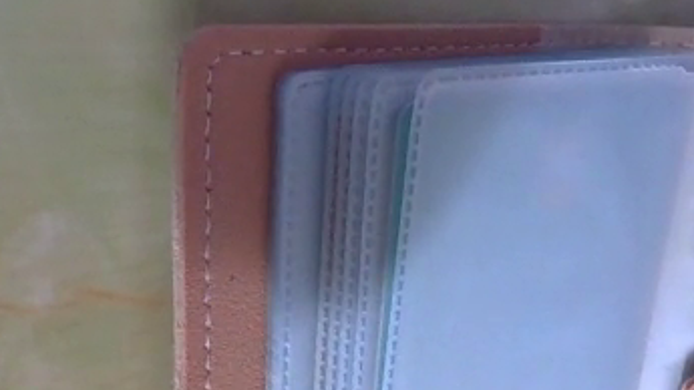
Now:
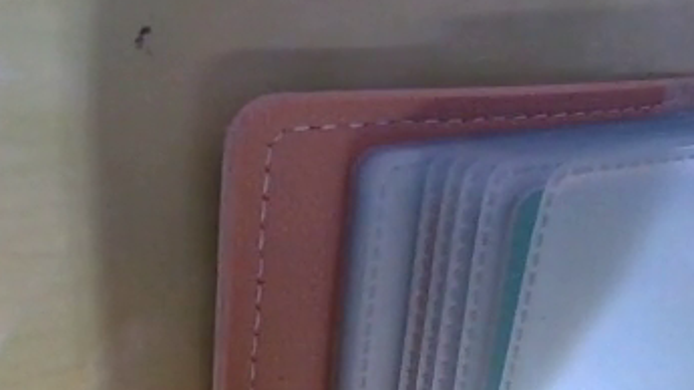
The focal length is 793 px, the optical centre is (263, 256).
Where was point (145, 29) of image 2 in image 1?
out of view
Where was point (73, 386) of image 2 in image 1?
out of view
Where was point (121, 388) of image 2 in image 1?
[34, 275]
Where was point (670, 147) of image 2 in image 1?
[513, 68]
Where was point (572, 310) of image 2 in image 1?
[434, 210]
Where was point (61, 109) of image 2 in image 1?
out of view
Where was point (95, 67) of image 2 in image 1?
out of view
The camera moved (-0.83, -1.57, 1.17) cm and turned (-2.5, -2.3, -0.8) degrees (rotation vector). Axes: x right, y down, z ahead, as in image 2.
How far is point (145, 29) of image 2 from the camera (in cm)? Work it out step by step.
Match in image 1: out of view, so can't triangulate
Depth by eye ~ 6.9 cm
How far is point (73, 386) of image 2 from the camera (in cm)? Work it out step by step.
Match in image 1: out of view, so can't triangulate
Depth by eye ~ 7.8 cm
